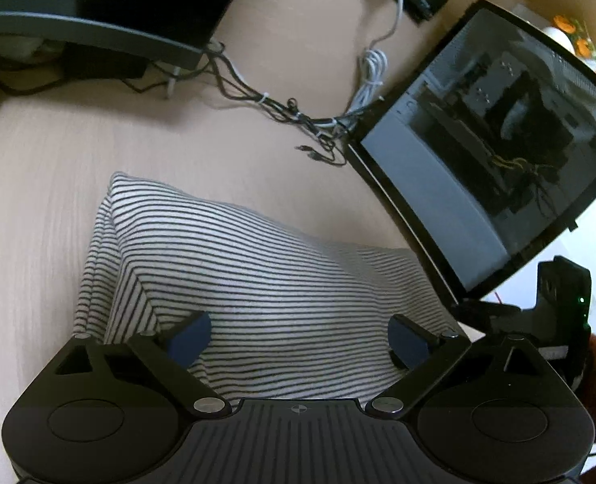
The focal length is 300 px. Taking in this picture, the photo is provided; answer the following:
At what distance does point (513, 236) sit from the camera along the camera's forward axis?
0.328 metres

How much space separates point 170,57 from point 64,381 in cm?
20.9

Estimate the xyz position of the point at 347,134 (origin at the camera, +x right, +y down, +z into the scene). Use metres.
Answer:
(0.093, -0.201, 0.540)

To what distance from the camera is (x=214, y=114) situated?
351 mm

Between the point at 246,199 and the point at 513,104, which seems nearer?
the point at 246,199

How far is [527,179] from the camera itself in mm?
323

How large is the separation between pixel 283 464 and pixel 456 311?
30.1 centimetres

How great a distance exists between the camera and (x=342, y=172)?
0.475 m

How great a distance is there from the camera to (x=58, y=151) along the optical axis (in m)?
0.175

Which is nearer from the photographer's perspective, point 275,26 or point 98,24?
point 98,24

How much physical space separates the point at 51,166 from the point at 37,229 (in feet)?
0.198

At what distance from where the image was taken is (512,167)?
34.1cm

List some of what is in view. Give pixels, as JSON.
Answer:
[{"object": "striped garment", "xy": [257, 268]}]

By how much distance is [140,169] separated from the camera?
8.66 inches

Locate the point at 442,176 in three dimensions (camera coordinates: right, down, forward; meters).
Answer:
(0.215, -0.098, 0.415)

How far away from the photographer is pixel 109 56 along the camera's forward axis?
0.247 m

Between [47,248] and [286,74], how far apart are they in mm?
420

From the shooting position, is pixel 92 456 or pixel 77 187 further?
pixel 77 187
